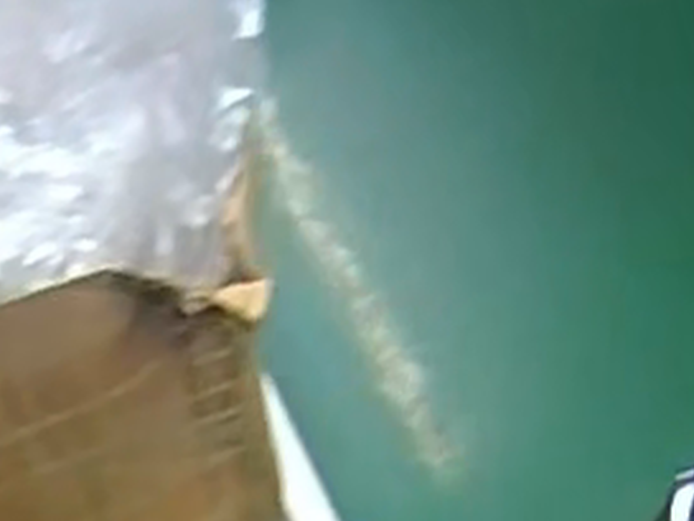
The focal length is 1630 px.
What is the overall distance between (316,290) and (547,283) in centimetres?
40.1

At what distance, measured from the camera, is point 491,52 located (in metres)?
1.252

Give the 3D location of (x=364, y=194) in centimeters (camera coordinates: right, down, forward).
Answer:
(1.4, -5.1, 125.7)

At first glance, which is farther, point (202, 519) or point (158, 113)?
point (202, 519)

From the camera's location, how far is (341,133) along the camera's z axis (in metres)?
1.246

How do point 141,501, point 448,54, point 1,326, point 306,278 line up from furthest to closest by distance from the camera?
point 448,54, point 306,278, point 141,501, point 1,326

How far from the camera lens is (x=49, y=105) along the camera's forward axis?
605mm

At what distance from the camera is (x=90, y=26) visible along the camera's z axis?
60.5 centimetres

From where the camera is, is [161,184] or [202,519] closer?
[161,184]

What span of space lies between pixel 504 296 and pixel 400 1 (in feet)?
0.807

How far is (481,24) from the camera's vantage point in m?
1.244

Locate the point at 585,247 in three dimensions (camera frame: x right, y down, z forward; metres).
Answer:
(0.186, -0.009, 1.263)

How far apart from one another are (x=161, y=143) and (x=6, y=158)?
0.171ft

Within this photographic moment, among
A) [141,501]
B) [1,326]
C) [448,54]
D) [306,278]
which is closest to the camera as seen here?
[1,326]

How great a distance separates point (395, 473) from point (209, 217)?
42.5cm

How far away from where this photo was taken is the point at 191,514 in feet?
2.152

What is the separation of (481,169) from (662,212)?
146 mm

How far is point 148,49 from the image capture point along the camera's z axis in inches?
23.87

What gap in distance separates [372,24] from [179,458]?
0.641 metres

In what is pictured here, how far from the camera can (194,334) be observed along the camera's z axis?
1.965ft

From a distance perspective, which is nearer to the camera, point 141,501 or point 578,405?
point 141,501

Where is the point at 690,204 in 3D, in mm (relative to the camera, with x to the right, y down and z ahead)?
(269, -43, 1263)

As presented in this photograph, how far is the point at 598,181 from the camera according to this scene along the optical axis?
4.193 ft
